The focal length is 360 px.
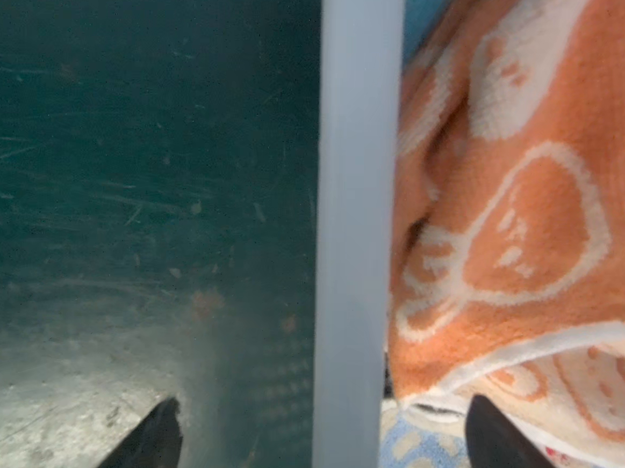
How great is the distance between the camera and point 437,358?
118 mm

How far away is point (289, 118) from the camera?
154 mm

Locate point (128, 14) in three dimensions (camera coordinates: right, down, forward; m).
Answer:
(-0.067, -0.075, 0.128)

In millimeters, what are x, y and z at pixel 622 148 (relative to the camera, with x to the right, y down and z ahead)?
(72, -19, 82)

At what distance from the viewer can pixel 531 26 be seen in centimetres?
7.1

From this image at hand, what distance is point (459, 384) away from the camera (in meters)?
0.12

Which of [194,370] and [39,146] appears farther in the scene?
[194,370]

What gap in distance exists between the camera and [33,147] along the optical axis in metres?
0.13

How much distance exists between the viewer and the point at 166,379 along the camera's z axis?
0.538 feet

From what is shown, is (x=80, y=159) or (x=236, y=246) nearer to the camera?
(x=80, y=159)

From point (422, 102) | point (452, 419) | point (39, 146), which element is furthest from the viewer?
point (452, 419)

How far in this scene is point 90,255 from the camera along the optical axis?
0.14m

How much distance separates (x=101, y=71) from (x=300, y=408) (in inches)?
6.55

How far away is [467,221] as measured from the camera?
0.09 metres

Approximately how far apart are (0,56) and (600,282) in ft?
0.66

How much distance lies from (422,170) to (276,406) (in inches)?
5.49

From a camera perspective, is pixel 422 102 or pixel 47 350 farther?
pixel 47 350

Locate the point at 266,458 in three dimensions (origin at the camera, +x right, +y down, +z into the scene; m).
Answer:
(-0.023, 0.106, 0.189)

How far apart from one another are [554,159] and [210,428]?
0.566 feet

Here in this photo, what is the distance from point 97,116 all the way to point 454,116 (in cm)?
12.5

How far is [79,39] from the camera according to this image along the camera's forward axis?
0.413 ft

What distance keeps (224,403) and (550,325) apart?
13.9 cm

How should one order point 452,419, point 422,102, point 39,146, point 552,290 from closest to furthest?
point 422,102 < point 552,290 < point 39,146 < point 452,419
